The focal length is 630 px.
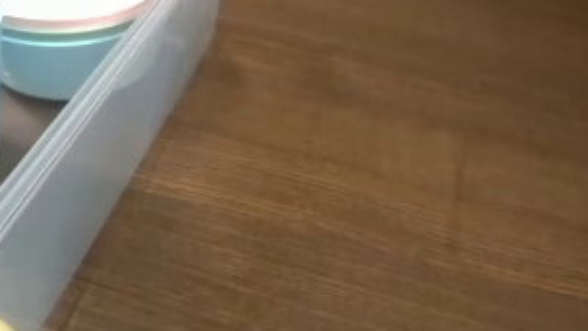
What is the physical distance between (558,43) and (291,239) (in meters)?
0.284

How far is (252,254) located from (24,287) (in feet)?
0.366

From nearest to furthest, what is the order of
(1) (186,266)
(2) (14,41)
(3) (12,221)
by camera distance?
1. (3) (12,221)
2. (1) (186,266)
3. (2) (14,41)

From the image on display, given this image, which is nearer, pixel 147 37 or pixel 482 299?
pixel 147 37

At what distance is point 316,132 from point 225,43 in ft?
0.313

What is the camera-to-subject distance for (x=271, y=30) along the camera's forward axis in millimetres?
425

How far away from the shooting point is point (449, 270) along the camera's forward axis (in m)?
0.303

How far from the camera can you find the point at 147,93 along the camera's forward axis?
0.919ft

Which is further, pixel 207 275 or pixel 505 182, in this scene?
pixel 505 182

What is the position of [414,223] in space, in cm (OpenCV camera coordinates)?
(5.9, 2.9, 32.1)

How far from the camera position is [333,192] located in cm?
32.7

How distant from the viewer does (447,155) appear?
36.2 centimetres

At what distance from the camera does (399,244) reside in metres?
0.309

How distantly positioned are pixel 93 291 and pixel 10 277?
0.078 metres

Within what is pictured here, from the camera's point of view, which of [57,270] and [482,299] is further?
[482,299]

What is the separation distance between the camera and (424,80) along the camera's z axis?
16.20 inches

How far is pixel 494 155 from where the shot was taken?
36.8 cm

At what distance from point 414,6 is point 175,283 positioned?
302mm

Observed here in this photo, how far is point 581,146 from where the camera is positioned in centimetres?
38.9

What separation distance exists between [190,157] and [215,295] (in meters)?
0.085

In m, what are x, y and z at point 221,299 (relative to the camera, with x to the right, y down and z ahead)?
(-0.032, 0.058, 0.270)

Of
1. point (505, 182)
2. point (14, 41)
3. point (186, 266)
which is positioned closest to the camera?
point (186, 266)

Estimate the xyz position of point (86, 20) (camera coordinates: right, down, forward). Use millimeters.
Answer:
(-103, -72, 303)
